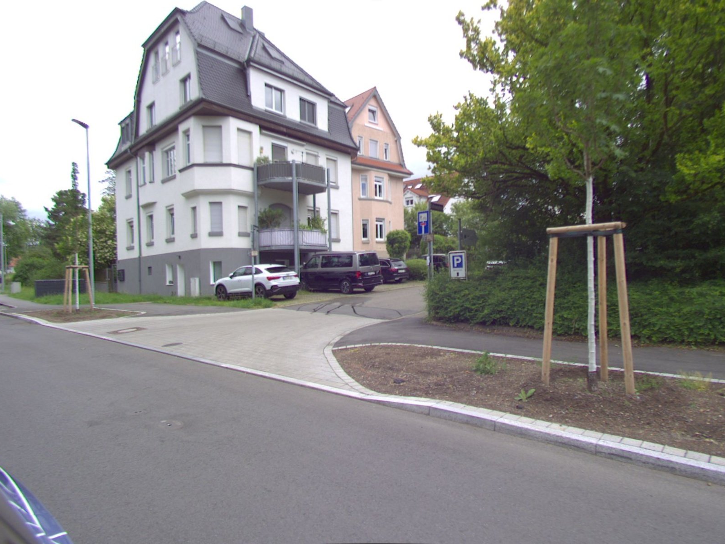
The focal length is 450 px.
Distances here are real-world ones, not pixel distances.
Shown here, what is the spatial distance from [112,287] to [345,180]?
18697mm

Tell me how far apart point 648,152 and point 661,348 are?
142 inches

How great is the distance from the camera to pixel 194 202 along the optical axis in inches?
909

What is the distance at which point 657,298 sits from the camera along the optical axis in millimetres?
8259

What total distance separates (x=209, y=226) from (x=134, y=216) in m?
10.0

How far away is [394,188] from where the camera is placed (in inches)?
1528

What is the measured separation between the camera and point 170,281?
26106mm

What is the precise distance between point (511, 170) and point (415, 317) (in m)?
4.95

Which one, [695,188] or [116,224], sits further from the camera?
[116,224]

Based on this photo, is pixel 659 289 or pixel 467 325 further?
pixel 467 325

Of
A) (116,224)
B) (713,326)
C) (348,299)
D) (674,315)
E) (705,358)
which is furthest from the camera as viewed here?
(116,224)

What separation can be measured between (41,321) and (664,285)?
18.9 metres

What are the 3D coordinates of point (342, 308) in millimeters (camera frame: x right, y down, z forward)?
(-702, 1247, 16172)

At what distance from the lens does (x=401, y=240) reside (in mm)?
28501

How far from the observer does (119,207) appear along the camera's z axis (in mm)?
31960

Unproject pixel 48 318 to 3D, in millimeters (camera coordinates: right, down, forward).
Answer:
(-11788, 1690, 17462)

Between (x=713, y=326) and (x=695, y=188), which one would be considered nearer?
(x=713, y=326)

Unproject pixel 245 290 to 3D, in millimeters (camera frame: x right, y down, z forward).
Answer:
(-4959, 756, 19477)

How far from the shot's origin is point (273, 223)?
24152 mm

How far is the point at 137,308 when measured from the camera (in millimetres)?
19536

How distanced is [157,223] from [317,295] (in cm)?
1190

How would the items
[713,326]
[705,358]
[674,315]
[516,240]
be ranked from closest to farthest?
[705,358], [713,326], [674,315], [516,240]

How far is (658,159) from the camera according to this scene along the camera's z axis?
9626mm
